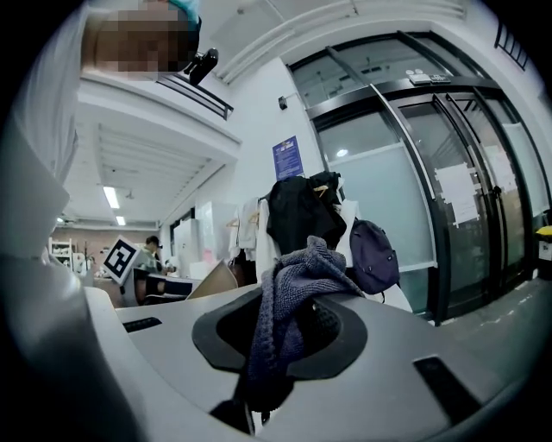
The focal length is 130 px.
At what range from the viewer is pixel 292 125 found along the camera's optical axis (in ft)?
4.11

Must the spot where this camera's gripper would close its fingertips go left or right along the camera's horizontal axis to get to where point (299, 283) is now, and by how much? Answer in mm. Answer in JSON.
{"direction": "right", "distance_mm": 19}

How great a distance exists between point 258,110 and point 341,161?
1.43 m

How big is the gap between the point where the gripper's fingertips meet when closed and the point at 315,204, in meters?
0.64

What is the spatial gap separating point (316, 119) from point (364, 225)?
1518 millimetres

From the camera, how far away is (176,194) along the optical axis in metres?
2.78

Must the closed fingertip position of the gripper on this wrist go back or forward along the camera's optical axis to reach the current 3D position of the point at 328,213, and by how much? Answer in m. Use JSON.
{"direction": "forward", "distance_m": 0.525}

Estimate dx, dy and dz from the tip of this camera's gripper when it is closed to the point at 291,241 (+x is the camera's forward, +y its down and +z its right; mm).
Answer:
(585, 62, 56)

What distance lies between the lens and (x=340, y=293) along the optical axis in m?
0.08

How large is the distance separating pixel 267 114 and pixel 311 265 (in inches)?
79.37

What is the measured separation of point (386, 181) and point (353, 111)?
39.28 inches

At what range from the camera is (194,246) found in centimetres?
148.5

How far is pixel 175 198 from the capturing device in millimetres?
2956

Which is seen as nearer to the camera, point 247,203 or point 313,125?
point 247,203

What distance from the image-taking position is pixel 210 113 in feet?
4.20

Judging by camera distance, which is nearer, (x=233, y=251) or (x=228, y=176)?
(x=233, y=251)

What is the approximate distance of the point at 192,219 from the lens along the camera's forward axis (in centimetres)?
153.0

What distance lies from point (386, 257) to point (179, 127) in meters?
2.10

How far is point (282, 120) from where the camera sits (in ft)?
4.37

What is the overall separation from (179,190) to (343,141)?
3.47 meters

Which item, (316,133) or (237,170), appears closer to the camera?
(316,133)

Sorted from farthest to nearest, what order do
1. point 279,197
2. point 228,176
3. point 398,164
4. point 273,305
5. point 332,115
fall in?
point 228,176 > point 332,115 > point 398,164 > point 279,197 > point 273,305

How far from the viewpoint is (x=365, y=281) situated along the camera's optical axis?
0.53 meters

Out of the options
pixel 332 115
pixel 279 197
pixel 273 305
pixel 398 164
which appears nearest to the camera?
pixel 273 305

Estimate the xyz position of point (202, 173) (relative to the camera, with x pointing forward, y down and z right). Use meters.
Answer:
(2.191, -0.892, -1.519)

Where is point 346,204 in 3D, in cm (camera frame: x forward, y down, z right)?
(71.4, -9.1, 37.5)

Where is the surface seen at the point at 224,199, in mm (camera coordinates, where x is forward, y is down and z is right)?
(1824, -294, -844)
